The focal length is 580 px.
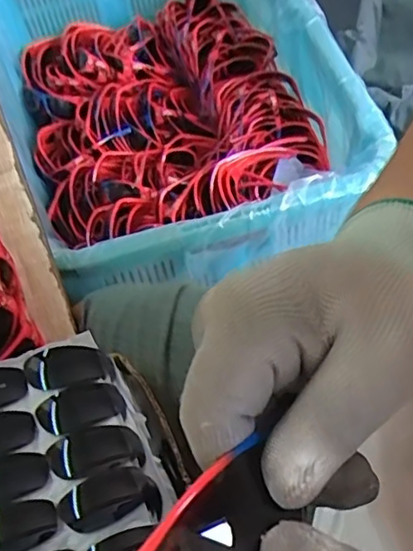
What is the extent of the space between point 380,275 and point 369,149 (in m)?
0.592

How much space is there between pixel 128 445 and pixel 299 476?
0.268 meters

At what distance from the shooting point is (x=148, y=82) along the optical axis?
1087mm

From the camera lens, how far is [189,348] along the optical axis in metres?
0.483

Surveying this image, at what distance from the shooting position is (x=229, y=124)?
96.8 cm

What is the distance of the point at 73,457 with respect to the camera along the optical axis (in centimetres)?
40.0

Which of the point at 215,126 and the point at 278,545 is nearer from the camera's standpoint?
the point at 278,545

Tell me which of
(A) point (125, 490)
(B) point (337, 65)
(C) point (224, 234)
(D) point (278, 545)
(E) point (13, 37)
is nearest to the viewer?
(D) point (278, 545)

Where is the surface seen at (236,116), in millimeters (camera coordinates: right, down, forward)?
(52, -241, 962)

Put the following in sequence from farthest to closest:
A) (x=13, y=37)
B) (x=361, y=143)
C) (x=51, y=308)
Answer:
1. (x=13, y=37)
2. (x=361, y=143)
3. (x=51, y=308)

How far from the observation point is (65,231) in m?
0.981

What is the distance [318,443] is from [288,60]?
0.932 meters

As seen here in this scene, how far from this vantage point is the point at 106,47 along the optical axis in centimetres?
116.5

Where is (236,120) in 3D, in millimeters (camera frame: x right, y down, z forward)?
(52, -234, 958)

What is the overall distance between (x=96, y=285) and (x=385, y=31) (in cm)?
139.3

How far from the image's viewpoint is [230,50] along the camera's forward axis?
1071mm

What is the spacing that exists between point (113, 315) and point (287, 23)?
618 millimetres

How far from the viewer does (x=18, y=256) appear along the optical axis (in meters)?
0.606

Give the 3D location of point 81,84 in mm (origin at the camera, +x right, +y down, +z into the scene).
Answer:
(-210, -321, 1112)

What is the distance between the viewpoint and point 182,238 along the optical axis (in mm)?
675

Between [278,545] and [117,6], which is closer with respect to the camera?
[278,545]

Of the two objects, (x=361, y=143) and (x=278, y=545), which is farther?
(x=361, y=143)

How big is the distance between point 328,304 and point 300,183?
534 mm
